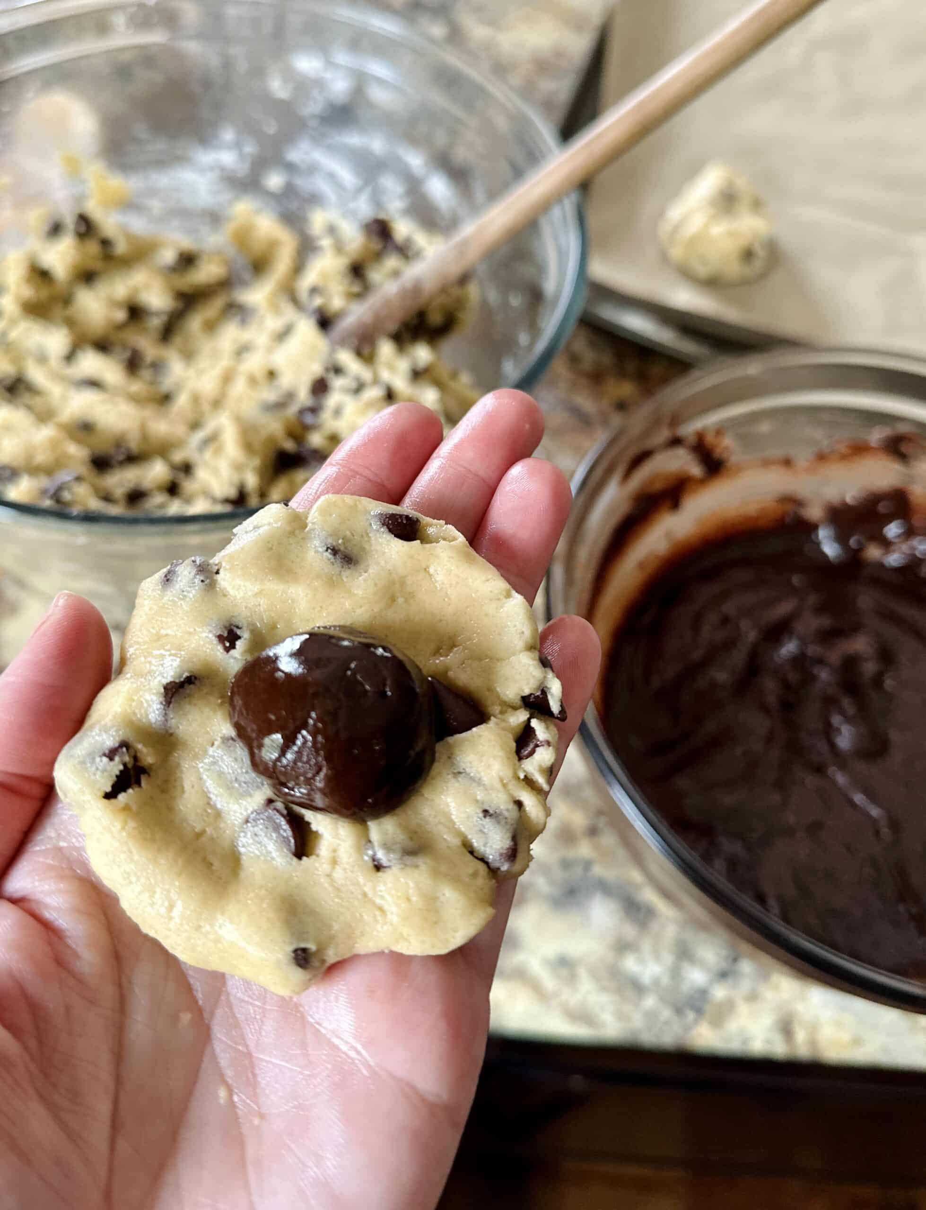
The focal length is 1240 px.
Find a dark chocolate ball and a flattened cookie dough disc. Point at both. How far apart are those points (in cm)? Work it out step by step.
Dark chocolate ball: at (336, 722), depth ≈ 18.0 cm
Flattened cookie dough disc: at (237, 819), depth ≈ 19.6 cm
Gap in the image plane ≈ 2.4 cm
Depth gap = 19.6 - 18.0 = 1.6 cm
Distance = √(gap in the image plane² + depth gap²) = √(2.4² + 1.6²) = 2.9 cm
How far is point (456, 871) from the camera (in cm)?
19.3
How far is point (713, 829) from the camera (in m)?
0.265
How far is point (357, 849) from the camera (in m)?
0.194
